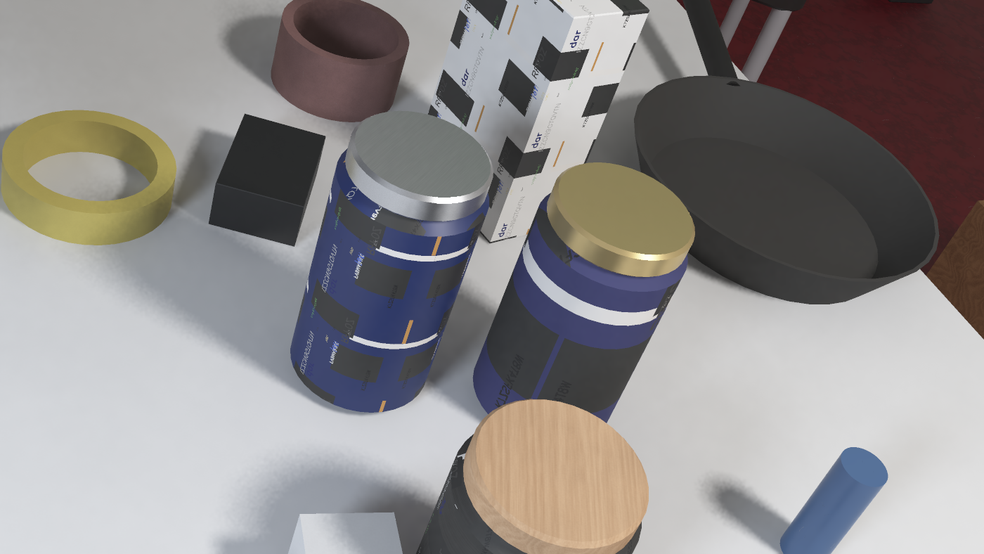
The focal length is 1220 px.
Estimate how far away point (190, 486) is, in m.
0.598
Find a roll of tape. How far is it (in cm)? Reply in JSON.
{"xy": [82, 214], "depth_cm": 68.5}
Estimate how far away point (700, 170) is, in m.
0.944
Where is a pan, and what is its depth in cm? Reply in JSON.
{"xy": [780, 183], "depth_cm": 96.4}
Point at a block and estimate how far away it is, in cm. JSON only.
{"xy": [267, 180], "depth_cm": 73.9}
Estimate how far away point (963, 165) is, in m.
2.535
